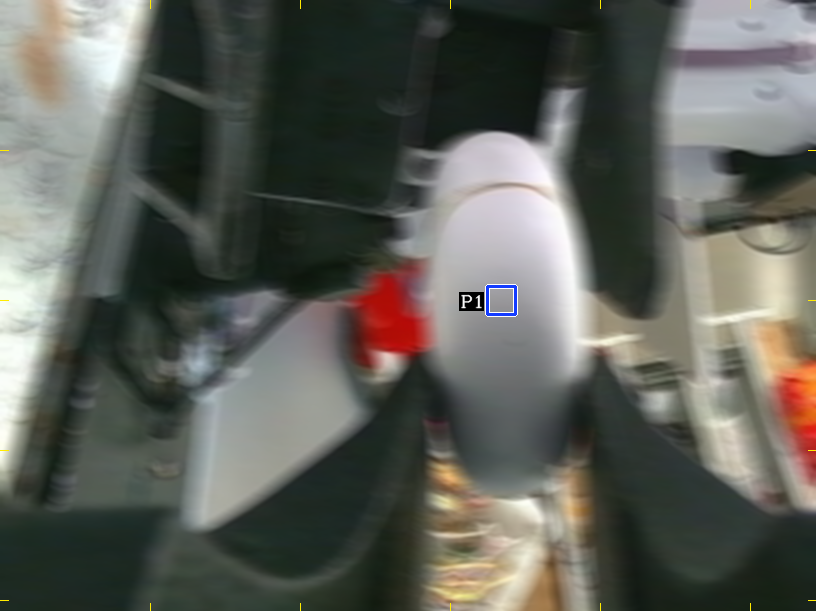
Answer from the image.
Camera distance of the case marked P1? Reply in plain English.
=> I'd estimate 12 cm.
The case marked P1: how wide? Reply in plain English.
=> 2 cm or so.
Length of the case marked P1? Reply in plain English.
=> I'd guess 5 cm.
